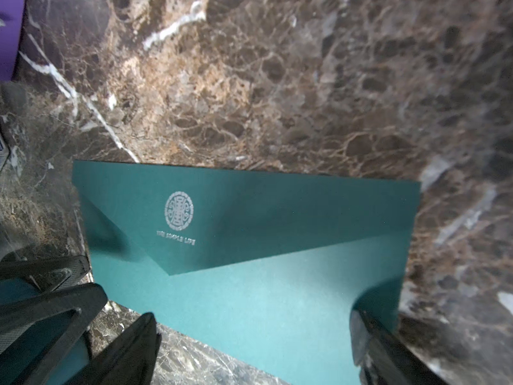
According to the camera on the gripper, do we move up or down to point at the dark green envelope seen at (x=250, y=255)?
up
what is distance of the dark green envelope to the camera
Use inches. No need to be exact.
4 inches
